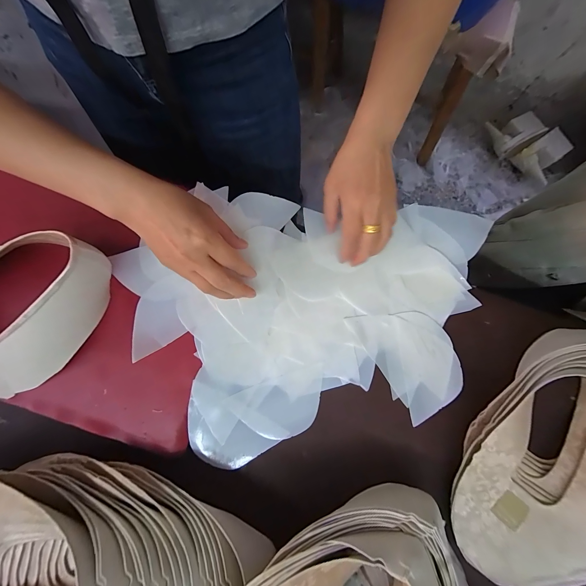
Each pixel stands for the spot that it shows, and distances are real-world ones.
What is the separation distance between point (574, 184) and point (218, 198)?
66.6 centimetres

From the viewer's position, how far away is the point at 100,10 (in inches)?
10.35

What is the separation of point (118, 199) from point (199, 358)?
0.578ft

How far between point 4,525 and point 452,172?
63.40 inches

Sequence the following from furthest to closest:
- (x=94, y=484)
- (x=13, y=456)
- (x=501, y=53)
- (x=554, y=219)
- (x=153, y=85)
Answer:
1. (x=501, y=53)
2. (x=554, y=219)
3. (x=153, y=85)
4. (x=13, y=456)
5. (x=94, y=484)

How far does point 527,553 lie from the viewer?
0.922 ft

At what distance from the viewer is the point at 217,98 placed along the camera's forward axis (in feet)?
1.227

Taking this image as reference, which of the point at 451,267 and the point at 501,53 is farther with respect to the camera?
the point at 501,53

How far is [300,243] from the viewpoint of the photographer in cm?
36.1

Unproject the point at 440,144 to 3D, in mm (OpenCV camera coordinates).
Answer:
(674, -680, 1227)

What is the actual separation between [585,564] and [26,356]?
60.2 centimetres

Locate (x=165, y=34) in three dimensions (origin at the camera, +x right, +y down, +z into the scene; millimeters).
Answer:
(-136, -276, 287)

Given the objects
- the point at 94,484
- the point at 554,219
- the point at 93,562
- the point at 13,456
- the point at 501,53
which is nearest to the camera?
the point at 93,562

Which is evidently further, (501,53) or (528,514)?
(501,53)

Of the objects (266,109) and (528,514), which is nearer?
(528,514)

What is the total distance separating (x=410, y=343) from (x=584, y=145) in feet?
5.093

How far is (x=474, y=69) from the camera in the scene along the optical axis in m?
0.859

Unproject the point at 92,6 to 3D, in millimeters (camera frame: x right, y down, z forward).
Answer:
(-195, -279, 261)

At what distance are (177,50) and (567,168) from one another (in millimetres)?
1691

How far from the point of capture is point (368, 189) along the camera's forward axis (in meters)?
0.284

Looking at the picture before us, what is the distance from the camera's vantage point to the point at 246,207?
345mm

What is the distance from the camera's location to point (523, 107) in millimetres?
1312

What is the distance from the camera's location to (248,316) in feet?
1.066
